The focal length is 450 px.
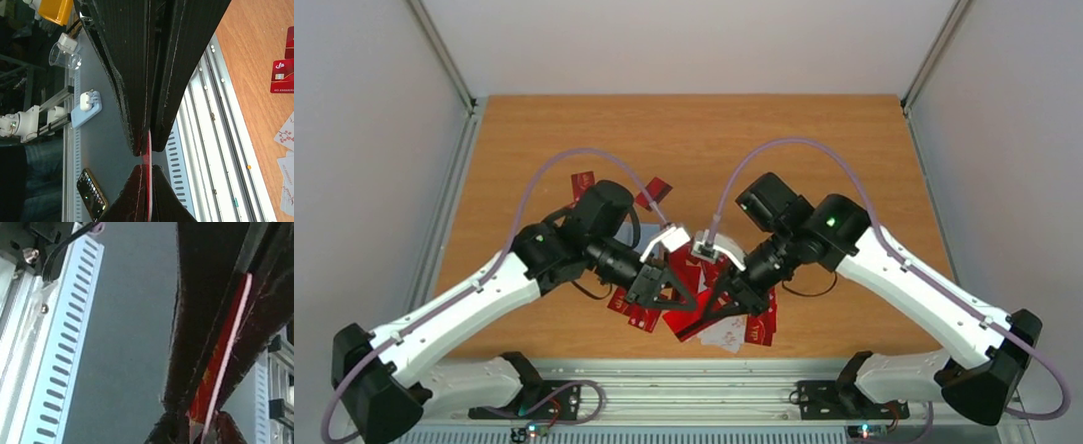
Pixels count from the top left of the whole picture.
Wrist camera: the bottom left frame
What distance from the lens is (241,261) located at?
82 mm

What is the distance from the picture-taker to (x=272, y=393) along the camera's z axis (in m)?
0.716

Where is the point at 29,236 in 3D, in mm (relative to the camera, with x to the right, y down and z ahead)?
(-106, -88, 408)

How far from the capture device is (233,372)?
99 millimetres

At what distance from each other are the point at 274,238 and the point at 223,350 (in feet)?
0.087

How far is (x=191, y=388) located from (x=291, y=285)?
0.112 ft

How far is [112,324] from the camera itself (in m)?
0.478

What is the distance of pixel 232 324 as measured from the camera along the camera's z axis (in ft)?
0.291

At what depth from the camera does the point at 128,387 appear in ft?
1.560

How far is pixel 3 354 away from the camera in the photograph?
1.236ft

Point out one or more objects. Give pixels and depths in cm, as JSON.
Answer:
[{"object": "thin red credit card", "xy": [229, 337], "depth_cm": 9.0}]

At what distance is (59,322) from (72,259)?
0.071 m

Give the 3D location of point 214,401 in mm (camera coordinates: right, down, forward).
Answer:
(15, 15, 99)

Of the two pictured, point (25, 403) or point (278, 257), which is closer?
point (278, 257)

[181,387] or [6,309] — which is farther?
[6,309]

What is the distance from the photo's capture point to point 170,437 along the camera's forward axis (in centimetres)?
8.2

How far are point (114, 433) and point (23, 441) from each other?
101mm

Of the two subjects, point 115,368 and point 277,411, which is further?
point 277,411
